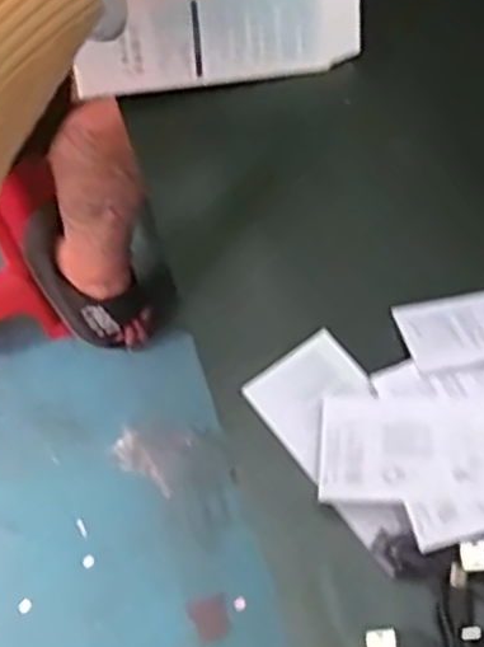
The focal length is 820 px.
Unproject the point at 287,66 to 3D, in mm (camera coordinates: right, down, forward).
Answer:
(29, -169, 555)

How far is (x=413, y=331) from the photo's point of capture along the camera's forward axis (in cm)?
43.3

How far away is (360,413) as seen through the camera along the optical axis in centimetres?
40.5

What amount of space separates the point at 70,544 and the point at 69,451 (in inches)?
5.43

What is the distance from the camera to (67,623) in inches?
42.97

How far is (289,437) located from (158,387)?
85.9cm

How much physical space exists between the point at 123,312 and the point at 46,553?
38.4 cm

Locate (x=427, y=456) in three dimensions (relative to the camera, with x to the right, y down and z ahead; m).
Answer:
(0.086, 0.063, 0.382)

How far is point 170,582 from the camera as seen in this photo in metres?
1.11

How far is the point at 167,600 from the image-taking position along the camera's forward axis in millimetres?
1102

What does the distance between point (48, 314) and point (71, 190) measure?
323 mm

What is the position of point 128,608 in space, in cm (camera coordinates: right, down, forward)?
(-15.6, 39.2, 110.1)

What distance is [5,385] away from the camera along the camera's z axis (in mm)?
1286

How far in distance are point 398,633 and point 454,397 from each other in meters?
0.12

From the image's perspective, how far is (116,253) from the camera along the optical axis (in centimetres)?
110.0

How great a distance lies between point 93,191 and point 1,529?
1.684ft

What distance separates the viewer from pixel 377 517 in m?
0.38

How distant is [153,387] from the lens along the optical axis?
4.111 ft
